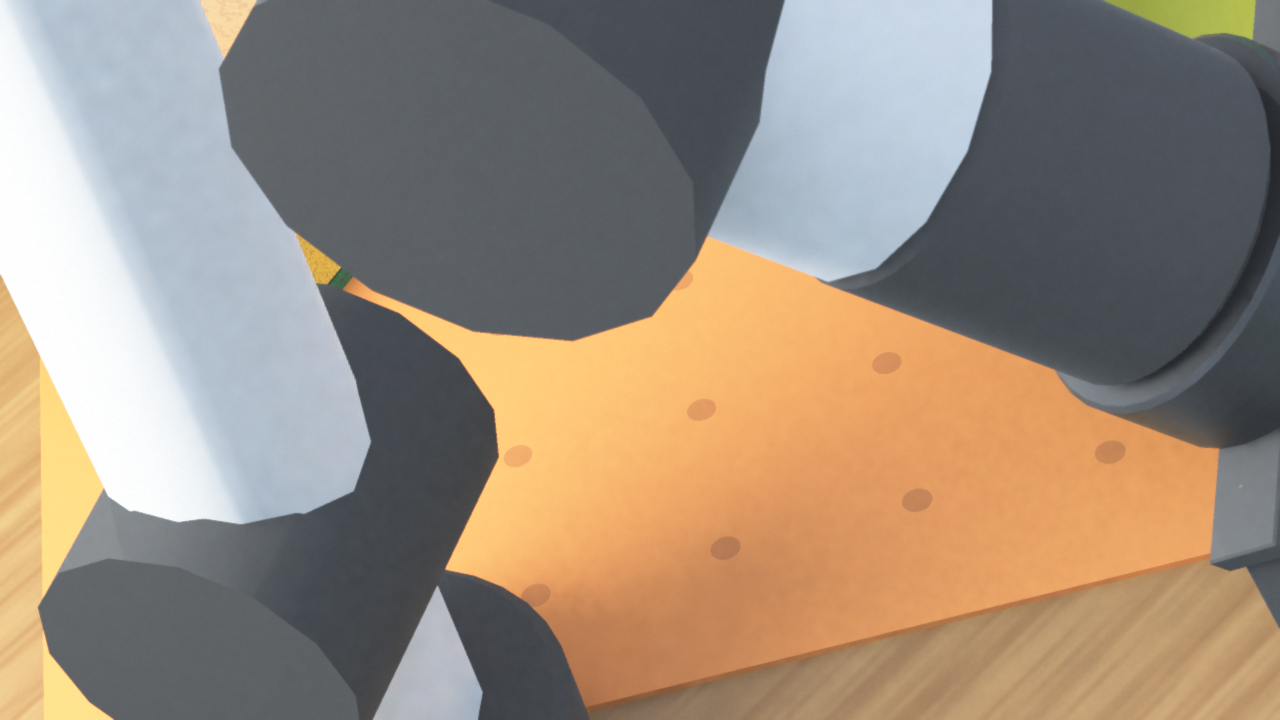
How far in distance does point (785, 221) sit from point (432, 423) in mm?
311

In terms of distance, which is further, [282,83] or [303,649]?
[303,649]

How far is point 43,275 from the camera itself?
928mm

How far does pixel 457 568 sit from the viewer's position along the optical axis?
116.3 centimetres

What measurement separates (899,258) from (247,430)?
0.893 feet

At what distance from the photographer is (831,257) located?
731 millimetres

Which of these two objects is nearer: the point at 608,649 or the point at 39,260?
the point at 39,260

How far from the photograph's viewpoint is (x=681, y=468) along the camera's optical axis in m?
1.169

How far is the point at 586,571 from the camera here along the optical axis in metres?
1.151

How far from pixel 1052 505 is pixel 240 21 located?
13.43 inches

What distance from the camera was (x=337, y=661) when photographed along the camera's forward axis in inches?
38.66

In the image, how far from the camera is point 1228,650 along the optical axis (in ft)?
3.545

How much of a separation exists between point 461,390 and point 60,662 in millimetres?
119

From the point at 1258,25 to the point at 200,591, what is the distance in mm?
300

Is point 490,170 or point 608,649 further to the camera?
point 608,649

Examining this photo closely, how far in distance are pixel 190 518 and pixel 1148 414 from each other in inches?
11.48

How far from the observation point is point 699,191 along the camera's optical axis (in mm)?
675

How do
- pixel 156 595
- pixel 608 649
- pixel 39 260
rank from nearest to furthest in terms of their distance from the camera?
pixel 39 260 < pixel 156 595 < pixel 608 649

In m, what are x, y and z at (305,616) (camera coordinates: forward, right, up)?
(0.977, -0.078, -0.060)

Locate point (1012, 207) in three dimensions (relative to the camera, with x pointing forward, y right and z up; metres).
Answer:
(0.726, 0.065, 0.027)

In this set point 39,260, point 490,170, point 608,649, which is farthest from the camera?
point 608,649

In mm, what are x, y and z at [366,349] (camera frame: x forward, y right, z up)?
(1017, -67, 3)

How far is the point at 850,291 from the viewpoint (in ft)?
2.449
